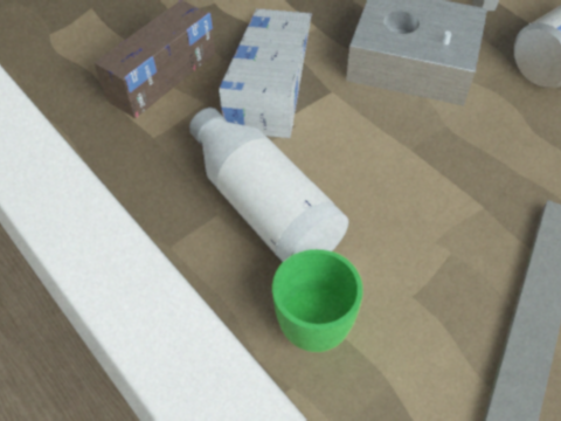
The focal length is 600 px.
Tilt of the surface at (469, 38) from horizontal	0°
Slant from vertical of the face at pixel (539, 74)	0°
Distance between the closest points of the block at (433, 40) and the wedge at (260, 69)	5 cm
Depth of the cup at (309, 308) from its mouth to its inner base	5 cm
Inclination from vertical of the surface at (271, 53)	74°
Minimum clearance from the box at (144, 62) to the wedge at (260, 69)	3 cm
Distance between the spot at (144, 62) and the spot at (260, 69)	10 cm
